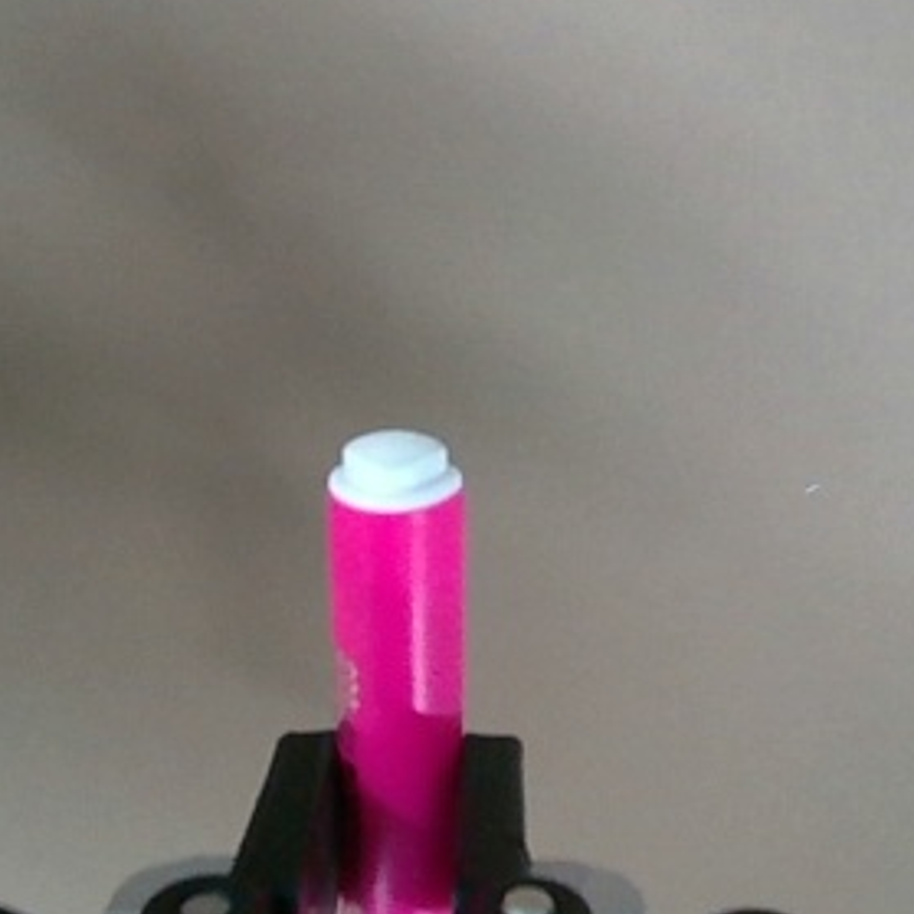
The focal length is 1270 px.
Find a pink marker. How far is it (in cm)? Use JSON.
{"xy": [394, 630], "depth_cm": 14.0}
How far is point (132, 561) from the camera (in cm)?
32.3
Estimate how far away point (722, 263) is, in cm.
31.1
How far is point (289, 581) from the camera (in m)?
0.332
